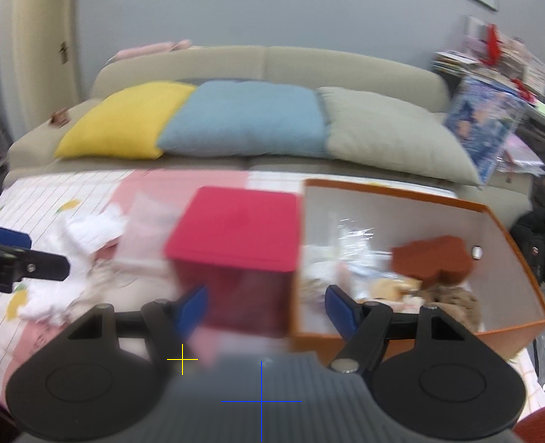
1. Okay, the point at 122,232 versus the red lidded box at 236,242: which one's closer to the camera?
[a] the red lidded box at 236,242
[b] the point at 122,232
[a]
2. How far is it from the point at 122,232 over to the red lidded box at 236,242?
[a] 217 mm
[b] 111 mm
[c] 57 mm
[a]
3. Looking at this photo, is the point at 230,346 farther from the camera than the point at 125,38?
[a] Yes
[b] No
[b]
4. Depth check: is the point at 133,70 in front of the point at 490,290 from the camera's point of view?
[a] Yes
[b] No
[b]
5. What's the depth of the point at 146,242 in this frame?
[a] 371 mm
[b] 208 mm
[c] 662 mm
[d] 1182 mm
[a]
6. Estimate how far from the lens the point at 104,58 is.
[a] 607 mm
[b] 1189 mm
[b]
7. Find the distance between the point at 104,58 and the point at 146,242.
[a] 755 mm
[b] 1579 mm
[b]
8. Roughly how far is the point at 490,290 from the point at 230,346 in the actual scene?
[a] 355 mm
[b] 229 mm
[a]
